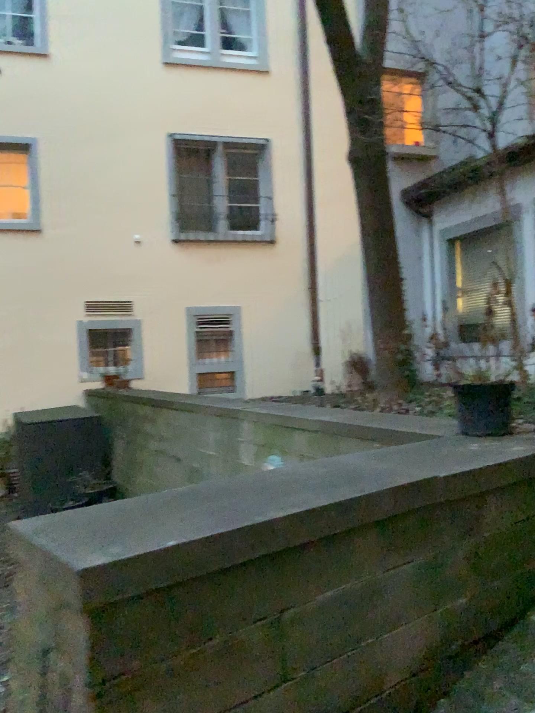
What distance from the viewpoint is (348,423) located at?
3203mm

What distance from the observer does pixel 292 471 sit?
6.10 ft

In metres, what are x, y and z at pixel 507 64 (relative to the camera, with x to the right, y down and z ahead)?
(1.68, -1.98, 4.09)

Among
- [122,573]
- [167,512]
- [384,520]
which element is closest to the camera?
[122,573]

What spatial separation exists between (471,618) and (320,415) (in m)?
1.73

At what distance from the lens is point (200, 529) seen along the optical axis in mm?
1270

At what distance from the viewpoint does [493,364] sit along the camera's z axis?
2582 millimetres

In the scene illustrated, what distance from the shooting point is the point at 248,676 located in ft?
4.34

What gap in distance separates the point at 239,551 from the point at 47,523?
442 millimetres

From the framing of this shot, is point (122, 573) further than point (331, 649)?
No

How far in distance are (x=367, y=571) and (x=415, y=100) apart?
3.93m

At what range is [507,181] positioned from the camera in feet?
14.9

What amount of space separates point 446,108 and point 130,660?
448 cm

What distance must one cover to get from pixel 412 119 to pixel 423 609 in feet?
12.6

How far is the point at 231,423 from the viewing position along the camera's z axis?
432 centimetres

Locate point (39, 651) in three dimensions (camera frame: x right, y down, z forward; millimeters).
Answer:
(-469, 626, 1215)

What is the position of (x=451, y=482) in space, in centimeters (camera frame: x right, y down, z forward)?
(57, 41, 183)

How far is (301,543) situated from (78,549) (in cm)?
55

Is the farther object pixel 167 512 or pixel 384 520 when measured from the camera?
pixel 384 520

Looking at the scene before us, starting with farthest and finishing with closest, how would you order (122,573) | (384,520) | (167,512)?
(384,520), (167,512), (122,573)

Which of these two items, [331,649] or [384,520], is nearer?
[331,649]

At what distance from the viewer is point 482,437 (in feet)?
8.08

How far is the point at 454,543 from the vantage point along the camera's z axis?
1832mm
